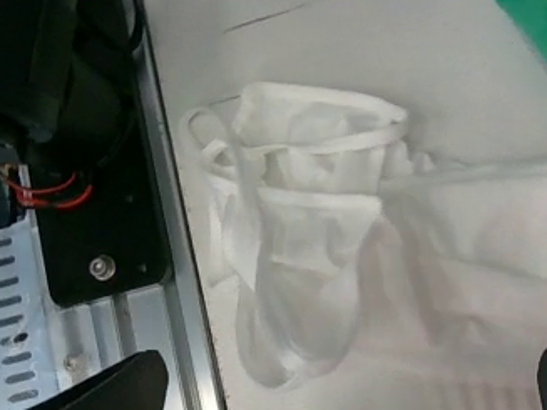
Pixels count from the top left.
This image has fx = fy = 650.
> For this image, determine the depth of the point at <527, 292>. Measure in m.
The point at <527, 292> sits about 0.316 m away.
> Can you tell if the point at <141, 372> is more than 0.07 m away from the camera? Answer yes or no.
yes
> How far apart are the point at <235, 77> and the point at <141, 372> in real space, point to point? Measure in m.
Approximately 0.269 m.
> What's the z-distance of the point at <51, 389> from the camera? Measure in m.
Close to 0.370 m.
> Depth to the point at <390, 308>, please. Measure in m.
About 0.329 m from the camera.
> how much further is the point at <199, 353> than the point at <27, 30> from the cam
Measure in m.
Depth difference is 0.089 m.
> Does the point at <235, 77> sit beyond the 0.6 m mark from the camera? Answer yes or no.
no
